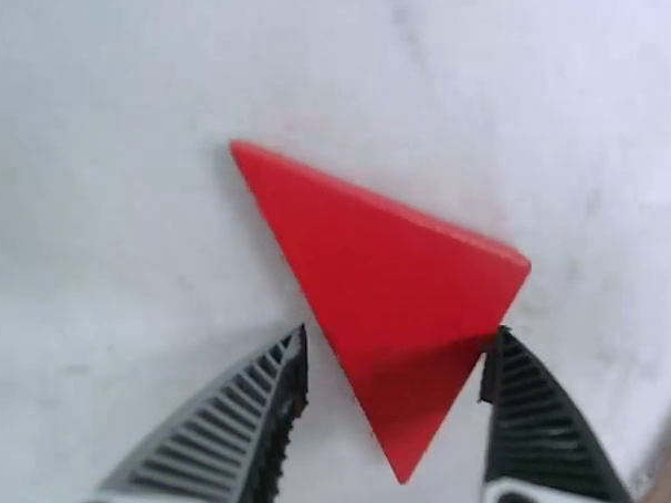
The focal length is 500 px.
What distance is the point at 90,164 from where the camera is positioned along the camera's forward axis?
0.11 metres

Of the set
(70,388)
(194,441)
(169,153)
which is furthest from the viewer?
(70,388)

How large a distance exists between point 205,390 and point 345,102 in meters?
0.07

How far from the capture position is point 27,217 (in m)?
0.11

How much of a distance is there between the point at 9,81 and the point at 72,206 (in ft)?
0.09

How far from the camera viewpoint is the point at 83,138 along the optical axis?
0.11m

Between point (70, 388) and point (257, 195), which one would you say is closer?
point (257, 195)

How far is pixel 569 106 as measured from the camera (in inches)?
4.02

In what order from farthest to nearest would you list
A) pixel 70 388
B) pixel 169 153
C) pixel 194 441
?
pixel 70 388 > pixel 169 153 > pixel 194 441

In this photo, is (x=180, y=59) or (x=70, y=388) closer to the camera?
(x=180, y=59)

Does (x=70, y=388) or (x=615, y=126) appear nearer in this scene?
(x=615, y=126)

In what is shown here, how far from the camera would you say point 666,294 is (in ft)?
0.39

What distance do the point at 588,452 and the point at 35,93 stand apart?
0.408 feet

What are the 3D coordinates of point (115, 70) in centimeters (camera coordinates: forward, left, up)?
(10.2, 4.5, 3.7)

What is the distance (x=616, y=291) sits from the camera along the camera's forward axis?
0.12 metres

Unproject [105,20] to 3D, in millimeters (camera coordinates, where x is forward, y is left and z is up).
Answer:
(99, 45, 45)

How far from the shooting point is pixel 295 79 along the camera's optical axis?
10.2 cm

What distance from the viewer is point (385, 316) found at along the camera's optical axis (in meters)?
0.11

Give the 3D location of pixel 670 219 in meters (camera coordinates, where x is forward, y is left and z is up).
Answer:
(0.110, -0.074, 0.007)

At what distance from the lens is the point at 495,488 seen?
7.6 centimetres

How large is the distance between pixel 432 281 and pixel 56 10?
3.68 inches

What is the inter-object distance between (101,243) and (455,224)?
0.265ft

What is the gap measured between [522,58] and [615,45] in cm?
1.8
